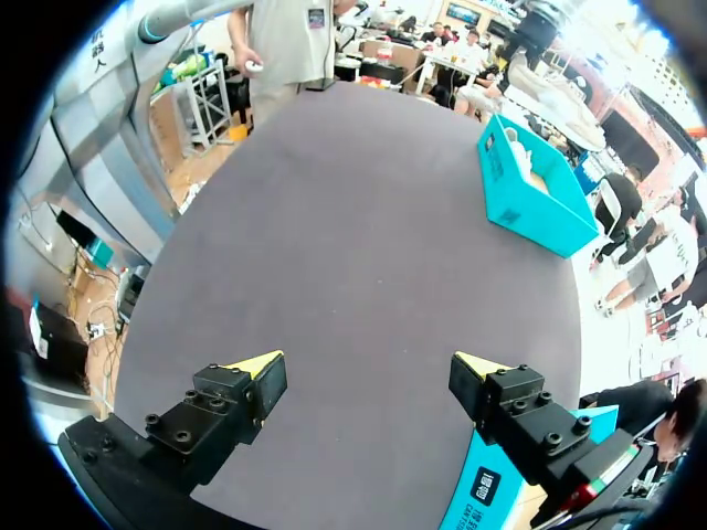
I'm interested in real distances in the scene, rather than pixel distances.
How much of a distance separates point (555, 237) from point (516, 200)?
0.17m

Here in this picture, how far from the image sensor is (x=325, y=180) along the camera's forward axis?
0.45 m

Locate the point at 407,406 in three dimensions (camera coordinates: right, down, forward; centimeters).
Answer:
(5.4, 19.6, 29.3)

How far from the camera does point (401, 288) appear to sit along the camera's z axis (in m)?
0.37

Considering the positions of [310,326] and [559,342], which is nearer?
[310,326]

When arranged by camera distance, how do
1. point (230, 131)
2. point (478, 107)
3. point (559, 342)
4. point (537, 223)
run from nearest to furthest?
1. point (559, 342)
2. point (537, 223)
3. point (230, 131)
4. point (478, 107)

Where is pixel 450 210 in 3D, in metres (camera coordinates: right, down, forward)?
(0.172, -0.131, 0.465)

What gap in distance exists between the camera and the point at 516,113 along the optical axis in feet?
5.07

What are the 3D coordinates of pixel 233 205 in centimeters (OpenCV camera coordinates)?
(-27.0, -13.0, 39.2)

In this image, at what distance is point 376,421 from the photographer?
0.28m

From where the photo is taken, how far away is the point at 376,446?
10.32 inches

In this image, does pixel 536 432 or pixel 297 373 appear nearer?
pixel 536 432

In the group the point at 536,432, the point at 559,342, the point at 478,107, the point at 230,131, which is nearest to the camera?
the point at 536,432

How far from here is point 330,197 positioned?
430 mm

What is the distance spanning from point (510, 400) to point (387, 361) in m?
0.27

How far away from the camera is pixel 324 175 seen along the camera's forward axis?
45.5 centimetres

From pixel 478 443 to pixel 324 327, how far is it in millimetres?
307

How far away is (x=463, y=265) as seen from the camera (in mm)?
410

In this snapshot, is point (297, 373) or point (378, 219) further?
point (378, 219)

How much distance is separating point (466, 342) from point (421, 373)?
94 millimetres

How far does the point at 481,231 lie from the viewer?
0.46 metres

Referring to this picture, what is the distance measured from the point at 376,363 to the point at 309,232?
0.792 feet

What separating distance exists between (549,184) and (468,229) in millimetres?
491
